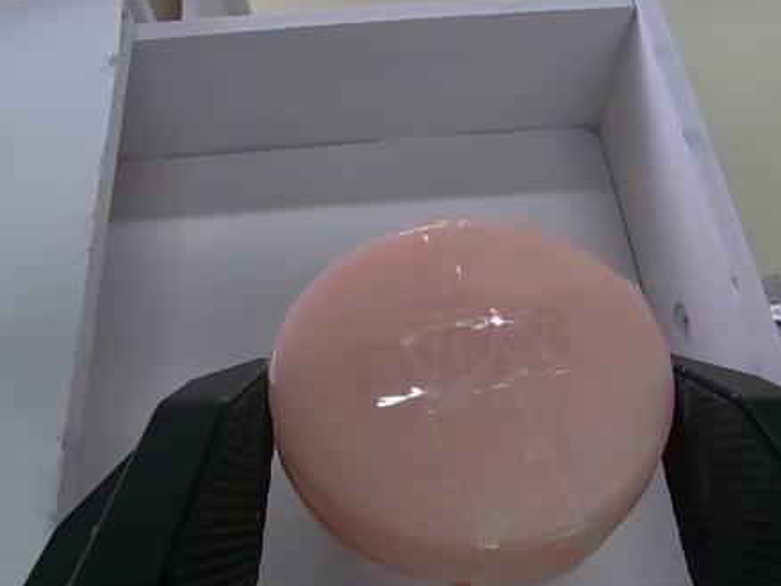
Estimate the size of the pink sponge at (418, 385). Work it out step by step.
Actual span ≈ 5.2 cm
Endpoints: (277, 338), (656, 464)
Span in the image = √((656 − 277)² + (464 − 338)²) = 399 px
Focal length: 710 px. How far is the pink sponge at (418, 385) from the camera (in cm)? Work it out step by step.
Depth = focal length × actual span / span in the image = 710 × 5.2 / 399 = 9.3 cm
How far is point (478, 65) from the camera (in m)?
0.16
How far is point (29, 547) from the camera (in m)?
0.09
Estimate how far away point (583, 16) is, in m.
0.15
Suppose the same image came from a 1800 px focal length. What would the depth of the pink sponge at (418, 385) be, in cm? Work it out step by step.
Depth = focal length × actual span / span in the image = 1800 × 5.2 / 399 = 23.5 cm
